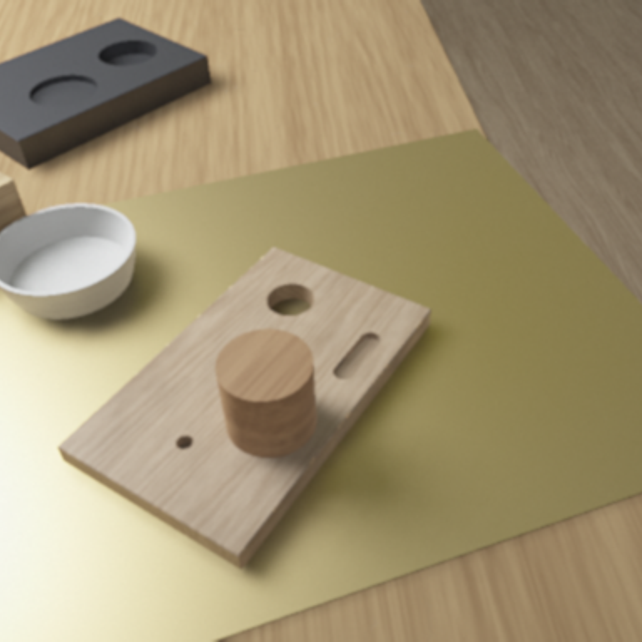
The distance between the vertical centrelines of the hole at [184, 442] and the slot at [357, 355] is 9 cm.
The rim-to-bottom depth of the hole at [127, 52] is 1 cm.
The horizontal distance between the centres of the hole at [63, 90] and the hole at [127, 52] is 7 cm.
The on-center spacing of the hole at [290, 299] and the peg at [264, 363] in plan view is 8 cm.
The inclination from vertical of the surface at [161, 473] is 90°.
